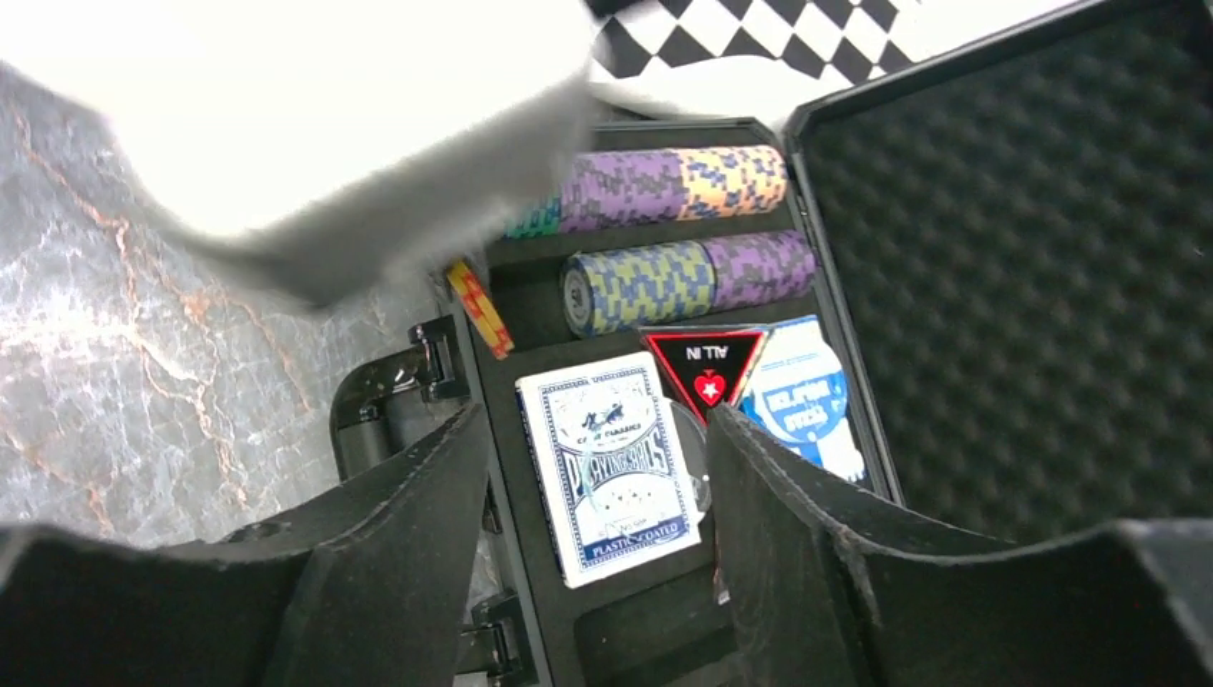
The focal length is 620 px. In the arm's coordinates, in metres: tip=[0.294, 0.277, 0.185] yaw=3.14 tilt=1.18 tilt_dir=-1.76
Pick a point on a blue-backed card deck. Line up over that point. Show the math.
Blue-backed card deck: pixel (595, 408)
Spot straight below the gripper: (453, 460)
Offset right in the image ≈ 0.050 m
Offset up in the image ≈ 0.021 m
Image right, in the arm's axes = (cos(yaw), sin(yaw)) = (cos(3.14), sin(3.14)) = (-1.000, 0.002)
Image up, in the arm's axes = (-sin(yaw), cos(yaw)) = (-0.002, -1.000)
Move = offset right * image right + offset up * image up = 0.050 * (-1.000, 0.002) + 0.021 * (-0.002, -1.000) = (-0.050, -0.021) m
Target = tip + move = (0.294, 0.277) + (-0.050, -0.021) = (0.244, 0.256) m
Distance to move = sqrt((-0.050)^2 + (-0.021)^2) = 0.054 m
Lined up before the move (within 0.02 m)? 0.054 >= 0.02, so no
